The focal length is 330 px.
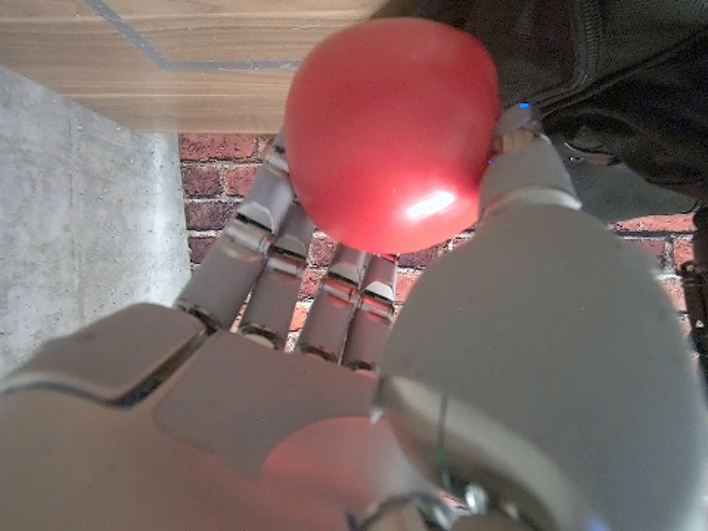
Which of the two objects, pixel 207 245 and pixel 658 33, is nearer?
pixel 658 33

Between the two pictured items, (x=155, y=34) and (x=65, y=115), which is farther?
(x=65, y=115)

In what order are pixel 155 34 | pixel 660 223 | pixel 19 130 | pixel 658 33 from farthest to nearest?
1. pixel 660 223
2. pixel 19 130
3. pixel 155 34
4. pixel 658 33

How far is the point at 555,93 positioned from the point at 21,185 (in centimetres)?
63.9

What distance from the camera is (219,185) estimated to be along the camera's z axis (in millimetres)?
707

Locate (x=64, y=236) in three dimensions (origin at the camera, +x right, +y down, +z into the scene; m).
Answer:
(-0.470, -0.043, 0.516)

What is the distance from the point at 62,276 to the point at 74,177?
15.3 centimetres

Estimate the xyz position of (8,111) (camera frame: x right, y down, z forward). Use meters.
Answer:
(-0.467, -0.192, 0.432)

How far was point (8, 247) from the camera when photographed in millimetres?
433

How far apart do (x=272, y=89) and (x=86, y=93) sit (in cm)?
29.4

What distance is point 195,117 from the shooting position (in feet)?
1.950

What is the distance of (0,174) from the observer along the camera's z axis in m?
0.422

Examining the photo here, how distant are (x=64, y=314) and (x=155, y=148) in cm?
39.2

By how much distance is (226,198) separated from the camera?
0.708 metres

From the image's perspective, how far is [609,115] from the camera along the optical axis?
0.211 meters

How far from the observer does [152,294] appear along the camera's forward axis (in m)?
0.735

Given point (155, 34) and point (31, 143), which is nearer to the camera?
point (155, 34)

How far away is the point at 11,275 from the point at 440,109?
1.999 feet

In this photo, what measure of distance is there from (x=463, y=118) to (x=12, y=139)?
0.618 m

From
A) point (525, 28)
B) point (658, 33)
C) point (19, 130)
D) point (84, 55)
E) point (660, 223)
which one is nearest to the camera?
point (658, 33)

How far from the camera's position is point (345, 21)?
33.8cm

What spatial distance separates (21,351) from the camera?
45.0 cm

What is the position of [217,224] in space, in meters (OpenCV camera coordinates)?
(-0.302, -0.082, 0.715)
